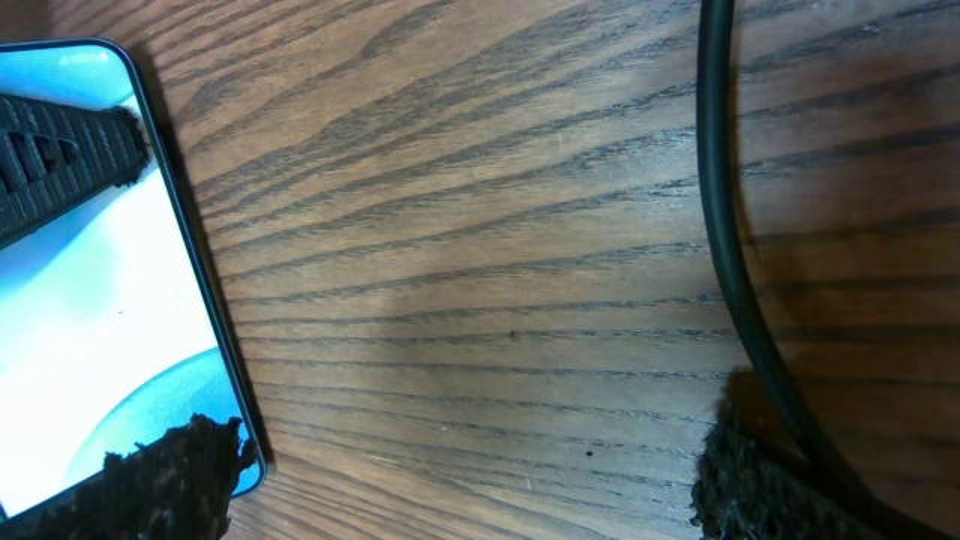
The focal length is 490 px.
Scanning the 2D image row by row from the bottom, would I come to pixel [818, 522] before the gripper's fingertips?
Yes
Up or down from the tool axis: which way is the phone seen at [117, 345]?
Down
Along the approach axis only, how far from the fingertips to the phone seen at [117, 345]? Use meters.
About 0.07 meters
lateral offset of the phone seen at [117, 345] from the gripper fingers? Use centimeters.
Left 12 centimeters
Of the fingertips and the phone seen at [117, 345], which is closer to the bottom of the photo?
The fingertips
